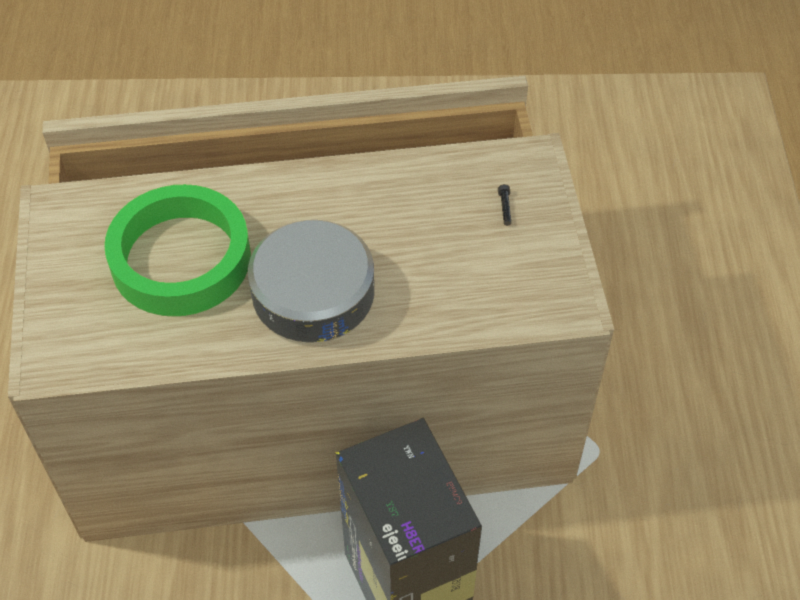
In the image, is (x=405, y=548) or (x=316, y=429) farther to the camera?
(x=316, y=429)

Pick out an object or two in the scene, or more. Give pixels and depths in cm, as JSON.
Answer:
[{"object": "box", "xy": [407, 518], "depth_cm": 80.6}, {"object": "bolt", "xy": [505, 203], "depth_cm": 88.8}]

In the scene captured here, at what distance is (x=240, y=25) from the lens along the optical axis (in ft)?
8.868

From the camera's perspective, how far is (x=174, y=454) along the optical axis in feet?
2.908

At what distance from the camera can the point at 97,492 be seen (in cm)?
91.8

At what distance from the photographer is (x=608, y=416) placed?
104.9cm

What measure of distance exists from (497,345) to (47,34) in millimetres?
2132

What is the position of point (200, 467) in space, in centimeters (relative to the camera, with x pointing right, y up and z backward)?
(-14.8, -12.4, -90.7)

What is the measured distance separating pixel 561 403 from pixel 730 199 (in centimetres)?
39.3

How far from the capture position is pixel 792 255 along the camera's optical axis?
114.9 cm

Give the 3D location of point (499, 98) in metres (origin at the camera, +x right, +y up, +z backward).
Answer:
(0.080, 0.163, -0.989)

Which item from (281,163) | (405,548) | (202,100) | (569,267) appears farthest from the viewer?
(202,100)

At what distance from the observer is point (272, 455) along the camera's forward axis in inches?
35.70

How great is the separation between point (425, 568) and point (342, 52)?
1976 millimetres

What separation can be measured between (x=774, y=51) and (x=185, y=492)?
2.092m

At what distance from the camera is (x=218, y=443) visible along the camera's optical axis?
2.893ft

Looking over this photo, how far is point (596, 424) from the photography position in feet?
3.426
